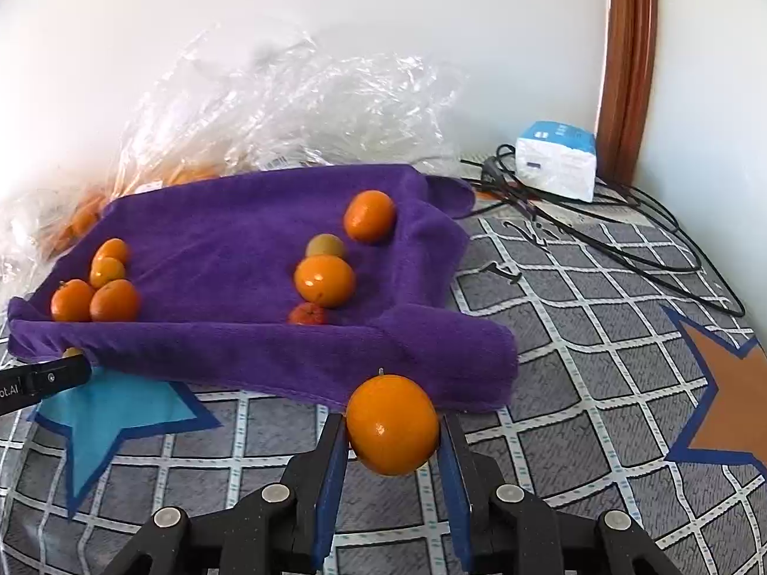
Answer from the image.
In the real world, how wide is the glossy orange kumquat? Answer in a sentence. -> The true width of the glossy orange kumquat is 2.9 cm.
which of the stiff white box and the glossy orange kumquat does the camera see from farther away
Answer in a sentence. -> Of the two, the stiff white box and the glossy orange kumquat, the farther is the stiff white box.
